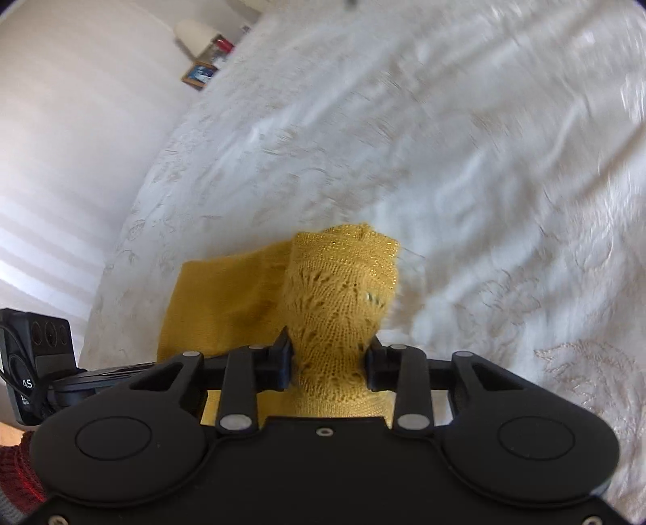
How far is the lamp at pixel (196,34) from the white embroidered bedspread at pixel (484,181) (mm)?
1634 millimeters

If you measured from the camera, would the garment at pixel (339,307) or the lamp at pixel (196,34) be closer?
The garment

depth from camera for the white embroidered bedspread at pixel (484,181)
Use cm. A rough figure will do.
15 centimeters

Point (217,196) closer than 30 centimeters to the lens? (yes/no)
No

